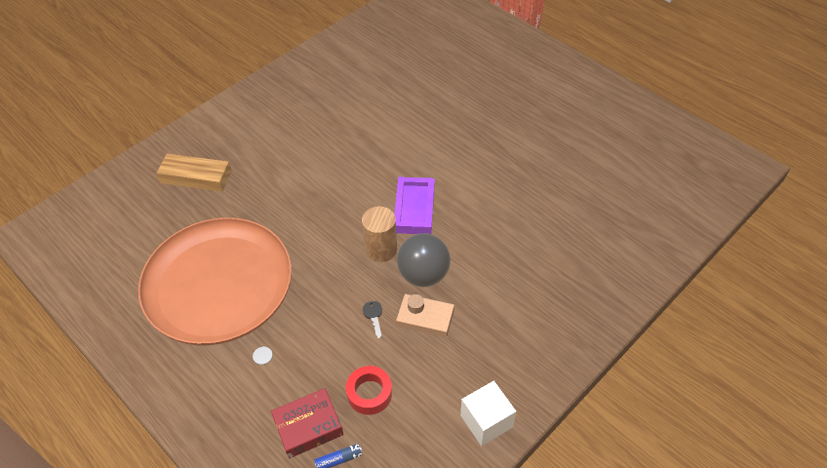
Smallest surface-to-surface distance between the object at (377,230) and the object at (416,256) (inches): 0.6
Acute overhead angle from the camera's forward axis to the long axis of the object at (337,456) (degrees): 71
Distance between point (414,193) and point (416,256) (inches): 6.1
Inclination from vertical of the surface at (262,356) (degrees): 90
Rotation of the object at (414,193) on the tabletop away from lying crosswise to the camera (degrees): 86
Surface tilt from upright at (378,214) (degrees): 90
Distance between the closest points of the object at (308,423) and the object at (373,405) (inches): 0.8
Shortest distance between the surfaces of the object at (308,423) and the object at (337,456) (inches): 0.6
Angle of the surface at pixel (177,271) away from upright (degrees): 90
